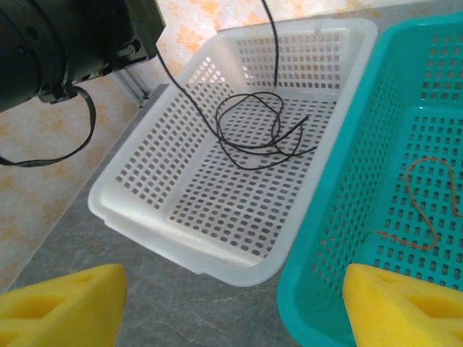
1. Going sideways, which direction moves the gripper away from the teal basket at x=404, y=118: right or left?
Left
2. What's the sideways direction that gets the gripper clear of the white basket at x=169, y=191?
Right
3. With respect to the picture, does the teal basket at x=404, y=118 head down or up to reach the white basket at x=169, y=191?
Down
